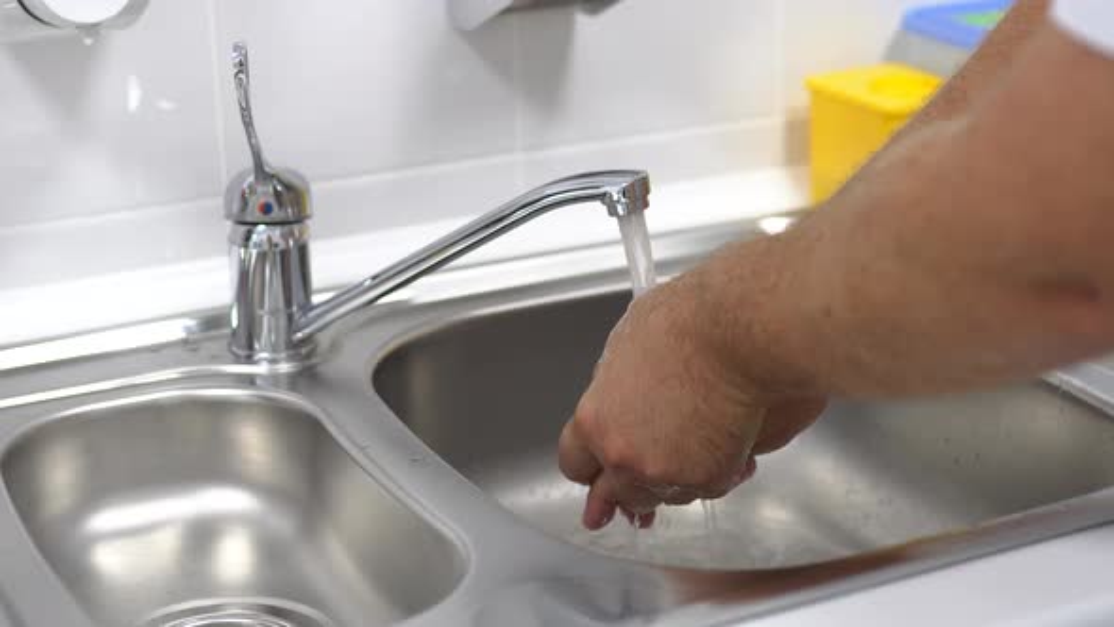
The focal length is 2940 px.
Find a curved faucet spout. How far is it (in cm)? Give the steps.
Location: (476, 235)
Edges: (295, 321), (646, 174)
Size in the image = sqrt((646 - 295)**2 + (321 - 174)**2) = 381 px
Actual size ~ 20.7 cm
Distance from the camera = focal length * actual size / size in the image = 2940 * 20.7 / 381 = 159.7 cm
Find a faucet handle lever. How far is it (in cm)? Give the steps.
Location: (261, 178)
Edges: (233, 46), (274, 223)
Size in the image = sqrt((274 - 233)**2 + (223 - 46)**2) = 182 px
Actual size ~ 10.1 cm
Distance from the camera = focal length * actual size / size in the image = 2940 * 10.1 / 182 = 163.2 cm
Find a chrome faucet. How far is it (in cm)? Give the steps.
Location: (286, 244)
Edges: (233, 263), (648, 191)
Size in the image = sqrt((648 - 233)**2 + (263 - 191)**2) = 421 px
Actual size ~ 23.5 cm
Distance from the camera = focal length * actual size / size in the image = 2940 * 23.5 / 421 = 164.1 cm
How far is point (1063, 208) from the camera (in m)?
1.153
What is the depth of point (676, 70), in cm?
188.8
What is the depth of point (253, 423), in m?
1.644
